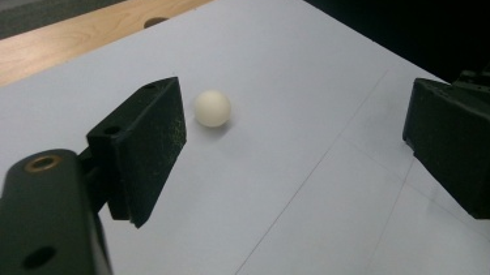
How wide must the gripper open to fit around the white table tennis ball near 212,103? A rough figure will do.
36 mm.
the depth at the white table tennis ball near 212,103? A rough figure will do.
293 mm.
